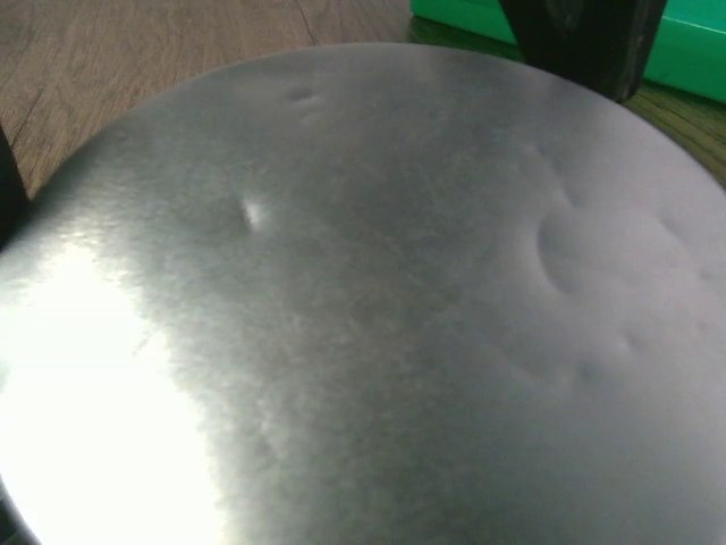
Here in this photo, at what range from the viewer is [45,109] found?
0.649 ft

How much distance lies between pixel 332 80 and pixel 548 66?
1.72 inches

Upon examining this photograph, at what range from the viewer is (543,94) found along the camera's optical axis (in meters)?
0.066

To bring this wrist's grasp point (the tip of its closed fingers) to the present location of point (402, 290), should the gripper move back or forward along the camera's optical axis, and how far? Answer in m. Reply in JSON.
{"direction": "back", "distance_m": 0.050}

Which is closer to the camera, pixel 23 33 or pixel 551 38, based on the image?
pixel 551 38

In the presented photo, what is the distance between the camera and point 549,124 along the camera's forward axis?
62mm

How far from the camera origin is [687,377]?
4.1 centimetres

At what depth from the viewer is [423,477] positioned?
0.036 m

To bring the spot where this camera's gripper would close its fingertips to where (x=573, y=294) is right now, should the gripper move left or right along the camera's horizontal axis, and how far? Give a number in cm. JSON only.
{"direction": "right", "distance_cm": 2.0}

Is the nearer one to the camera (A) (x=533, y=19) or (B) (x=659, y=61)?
(A) (x=533, y=19)

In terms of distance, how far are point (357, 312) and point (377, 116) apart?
0.032 meters

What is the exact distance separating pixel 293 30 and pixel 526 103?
0.232m

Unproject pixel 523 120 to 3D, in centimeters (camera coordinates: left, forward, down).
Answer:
(-2.3, 6.2, -2.1)

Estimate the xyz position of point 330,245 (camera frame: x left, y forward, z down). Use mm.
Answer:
(3, 49, -3)

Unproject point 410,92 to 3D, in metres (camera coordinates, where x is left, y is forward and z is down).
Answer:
(-0.007, 0.066, -0.027)

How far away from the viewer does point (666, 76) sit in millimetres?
197

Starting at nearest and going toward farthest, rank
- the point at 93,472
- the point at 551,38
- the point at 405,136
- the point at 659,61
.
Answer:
the point at 93,472, the point at 405,136, the point at 551,38, the point at 659,61

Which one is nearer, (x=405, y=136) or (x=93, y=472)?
(x=93, y=472)

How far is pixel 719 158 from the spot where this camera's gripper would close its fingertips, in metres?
0.177

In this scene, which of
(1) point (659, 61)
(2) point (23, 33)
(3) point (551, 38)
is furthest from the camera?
(2) point (23, 33)

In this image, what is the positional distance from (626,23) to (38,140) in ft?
0.689

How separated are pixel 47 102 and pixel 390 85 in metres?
0.208

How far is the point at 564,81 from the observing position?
6.8 cm

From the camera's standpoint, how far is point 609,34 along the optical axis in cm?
7.0

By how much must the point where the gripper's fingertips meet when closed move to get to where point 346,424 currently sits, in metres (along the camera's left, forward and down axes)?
(0.003, -0.057, -0.021)

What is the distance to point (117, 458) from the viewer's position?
3.7 cm
